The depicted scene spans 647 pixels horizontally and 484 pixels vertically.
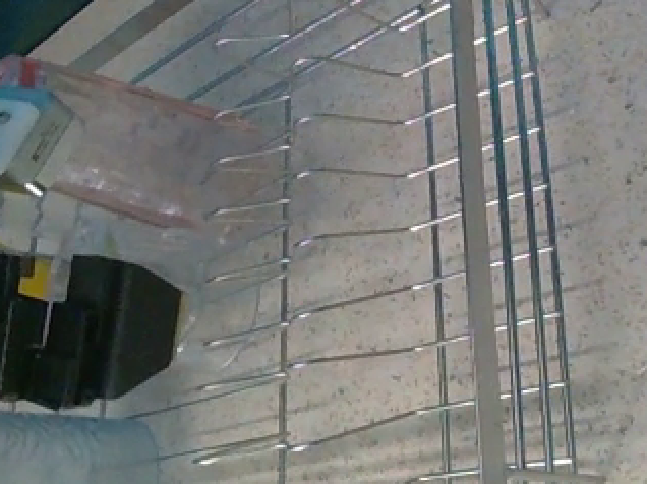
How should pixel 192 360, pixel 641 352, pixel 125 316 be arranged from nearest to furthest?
pixel 641 352 < pixel 125 316 < pixel 192 360

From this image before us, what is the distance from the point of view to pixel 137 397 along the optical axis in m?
0.591

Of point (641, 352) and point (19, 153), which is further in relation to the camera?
point (19, 153)

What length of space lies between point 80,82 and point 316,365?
201 mm

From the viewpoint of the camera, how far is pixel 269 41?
0.582 meters

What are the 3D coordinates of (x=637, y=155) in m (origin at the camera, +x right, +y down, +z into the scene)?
(0.142, -0.039, 0.344)

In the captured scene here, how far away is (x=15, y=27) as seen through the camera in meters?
0.888

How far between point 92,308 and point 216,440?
19.0cm

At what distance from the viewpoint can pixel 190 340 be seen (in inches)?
22.13

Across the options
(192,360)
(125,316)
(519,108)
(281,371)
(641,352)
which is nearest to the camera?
(641,352)

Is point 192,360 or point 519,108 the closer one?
point 519,108

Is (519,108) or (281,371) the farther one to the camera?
(281,371)

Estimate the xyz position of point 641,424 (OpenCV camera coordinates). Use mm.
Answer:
(130, 75, 311)

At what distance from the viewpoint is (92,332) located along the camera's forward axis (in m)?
0.350

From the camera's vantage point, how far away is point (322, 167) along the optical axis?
506mm

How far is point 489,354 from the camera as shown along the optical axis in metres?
0.247

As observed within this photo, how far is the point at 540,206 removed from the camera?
0.376 meters

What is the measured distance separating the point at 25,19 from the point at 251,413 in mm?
566

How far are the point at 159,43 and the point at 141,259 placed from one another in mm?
306

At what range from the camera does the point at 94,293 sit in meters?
0.352

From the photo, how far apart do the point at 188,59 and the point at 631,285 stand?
1.448 ft

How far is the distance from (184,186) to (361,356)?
149 mm

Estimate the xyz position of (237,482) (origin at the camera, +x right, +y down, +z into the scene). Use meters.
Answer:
(-0.050, 0.144, 0.488)
